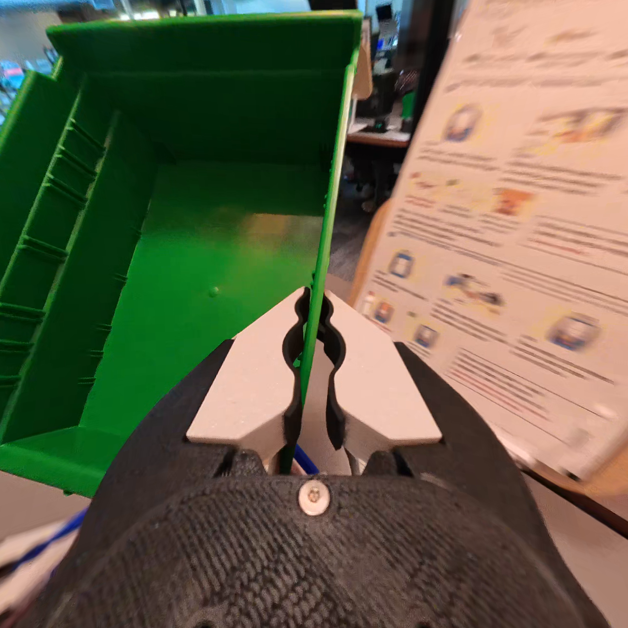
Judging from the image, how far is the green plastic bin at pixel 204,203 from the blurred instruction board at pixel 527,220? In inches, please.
It's about 12 inches.
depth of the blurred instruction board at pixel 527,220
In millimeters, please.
247 millimeters from the camera.
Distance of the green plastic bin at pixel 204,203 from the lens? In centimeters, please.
It's 25 centimeters away.
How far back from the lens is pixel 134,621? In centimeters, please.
Maybe 4 centimeters.
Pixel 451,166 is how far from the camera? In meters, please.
Pixel 451,166 sits about 0.28 meters away.
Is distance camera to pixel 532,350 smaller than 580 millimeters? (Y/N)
Y
